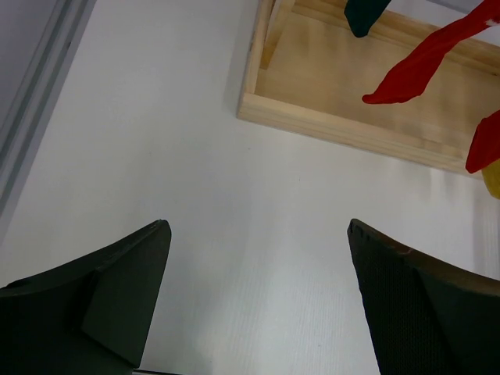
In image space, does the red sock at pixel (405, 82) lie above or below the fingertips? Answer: above
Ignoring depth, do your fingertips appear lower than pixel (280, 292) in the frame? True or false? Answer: false
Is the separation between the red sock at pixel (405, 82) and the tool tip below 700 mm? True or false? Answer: true
